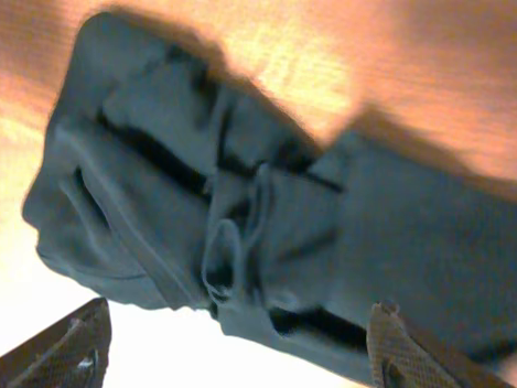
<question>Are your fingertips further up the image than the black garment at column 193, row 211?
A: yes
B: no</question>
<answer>B</answer>
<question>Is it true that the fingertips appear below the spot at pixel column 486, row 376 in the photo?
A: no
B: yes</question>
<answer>A</answer>
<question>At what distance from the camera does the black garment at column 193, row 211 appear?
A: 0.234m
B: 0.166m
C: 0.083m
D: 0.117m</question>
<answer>A</answer>
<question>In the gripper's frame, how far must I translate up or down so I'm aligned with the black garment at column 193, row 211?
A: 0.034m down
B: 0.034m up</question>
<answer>A</answer>
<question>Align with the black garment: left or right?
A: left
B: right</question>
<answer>A</answer>
